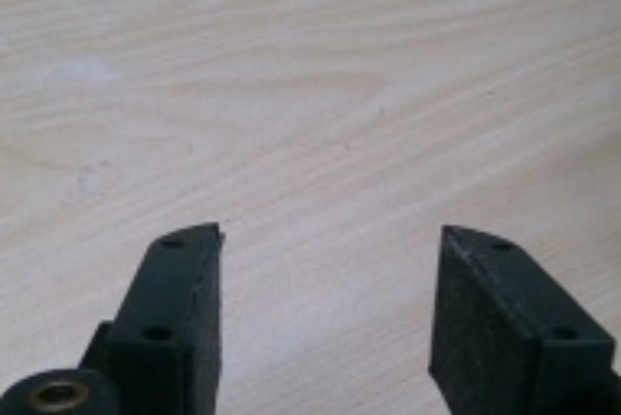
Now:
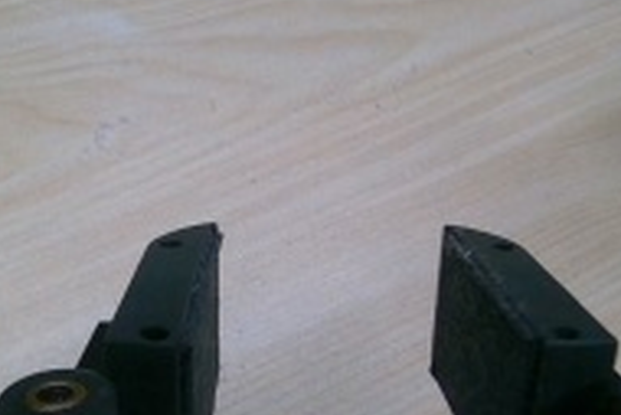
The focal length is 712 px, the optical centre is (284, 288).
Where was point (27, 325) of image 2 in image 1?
[13, 361]
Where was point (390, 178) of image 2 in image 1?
[359, 216]
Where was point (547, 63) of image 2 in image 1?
[509, 104]
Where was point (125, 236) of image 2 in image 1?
[108, 275]
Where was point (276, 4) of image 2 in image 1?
[251, 50]
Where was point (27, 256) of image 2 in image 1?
[13, 295]
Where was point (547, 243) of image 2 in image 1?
hidden
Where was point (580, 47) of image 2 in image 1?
[540, 88]
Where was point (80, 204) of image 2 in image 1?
[63, 244]
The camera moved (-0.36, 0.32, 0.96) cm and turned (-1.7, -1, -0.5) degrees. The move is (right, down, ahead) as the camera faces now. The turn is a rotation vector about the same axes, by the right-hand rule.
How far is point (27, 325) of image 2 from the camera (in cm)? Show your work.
Match in image 1: (13, 361)
Lens distortion: small
With the camera's turn undone = (13, 361) rotated by (1.7, 1, 0.5) degrees = (27, 337)
Shift in y = 337 - 325 = 12 px
Pixels from centre = 337 - 288 = 49 px
Depth = (focal length * move down - pixels from centre * move ahead) / shift = (712 * 0.32 - 49 * 0.96) / 12 = (227.84 - 47.04) / 12 = 180.8 / 12 = 15.1 cm
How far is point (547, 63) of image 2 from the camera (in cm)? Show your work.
Match in image 1: (509, 104)
Lens distortion: small
With the camera's turn undone = (509, 104) rotated by (1.7, 1, 0.5) degrees = (526, 82)
Shift in x = 526 - 547 = -21 px
Pixels from centre = 526 - 284 = 242 px
Depth = (focal length * move right - pixels from centre * move ahead) / shift = (712 * (-0.36) - 242 * 0.96) / (-21) = (-256.32 - 232.32) / (-21) = -488.64 / (-21) = 23.3 cm
